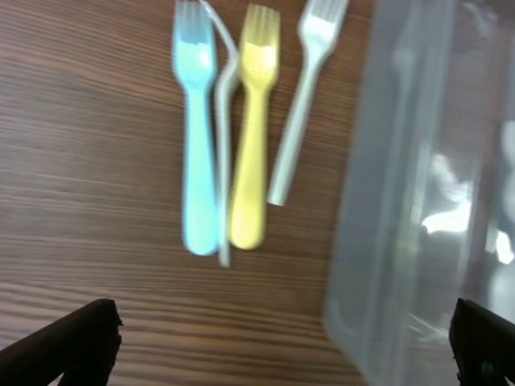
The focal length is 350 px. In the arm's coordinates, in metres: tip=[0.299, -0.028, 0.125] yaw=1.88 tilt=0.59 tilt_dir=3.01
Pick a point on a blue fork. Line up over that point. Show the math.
Blue fork: pixel (193, 59)
Spot straight below the gripper: (226, 259)
Offset right in the picture ≈ -0.024 m
Offset up in the picture ≈ 0.127 m
Picture right, in the arm's axes = (cos(yaw), sin(yaw)) = (cos(1.88), sin(1.88)) = (-0.304, 0.953)
Picture up, in the arm's axes = (-sin(yaw), cos(yaw)) = (-0.953, -0.304)
Move = offset right × picture right + offset up × picture up = -0.024 × (-0.304, 0.953) + 0.127 × (-0.953, -0.304) = (-0.114, -0.061) m
Target = tip + move = (0.299, -0.028) + (-0.114, -0.061) = (0.185, -0.089) m
Length of the move = √((-0.114)² + (-0.061)²) = 0.129 m
Lined up before the move (within 0.02 m)? 0.129 ≥ 0.02, so no
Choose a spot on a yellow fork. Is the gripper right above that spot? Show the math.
Yellow fork: pixel (260, 41)
Spot straight below the gripper: (226, 259)
Offset right in the picture ≈ 0.020 m
Offset up in the picture ≈ 0.148 m
Picture right, in the arm's axes = (cos(yaw), sin(yaw)) = (cos(1.88), sin(1.88)) = (-0.304, 0.953)
Picture up, in the arm's axes = (-sin(yaw), cos(yaw)) = (-0.953, -0.304)
Move = offset right × picture right + offset up × picture up = 0.020 × (-0.304, 0.953) + 0.148 × (-0.953, -0.304) = (-0.147, -0.026) m
Target = tip + move = (0.299, -0.028) + (-0.147, -0.026) = (0.152, -0.054) m
Length of the move = √((-0.147)² + (-0.026)²) = 0.149 m
Lined up (within 0.02 m)? 0.149 ≥ 0.02, so no
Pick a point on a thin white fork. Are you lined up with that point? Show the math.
Thin white fork: pixel (318, 31)
Spot straight below the gripper: (226, 259)
Offset right in the picture ≈ 0.061 m
Offset up in the picture ≈ 0.161 m
Picture right, in the arm's axes = (cos(yaw), sin(yaw)) = (cos(1.88), sin(1.88)) = (-0.304, 0.953)
Picture up, in the arm's axes = (-sin(yaw), cos(yaw)) = (-0.953, -0.304)
Move = offset right × picture right + offset up × picture up = 0.061 × (-0.304, 0.953) + 0.161 × (-0.953, -0.304) = (-0.172, 0.009) m
Target = tip + move = (0.299, -0.028) + (-0.172, 0.009) = (0.127, -0.019) m
Length of the move = √((-0.172)² + 0.009²) = 0.172 m
Lined up (within 0.02 m)? 0.172 ≥ 0.02, so no
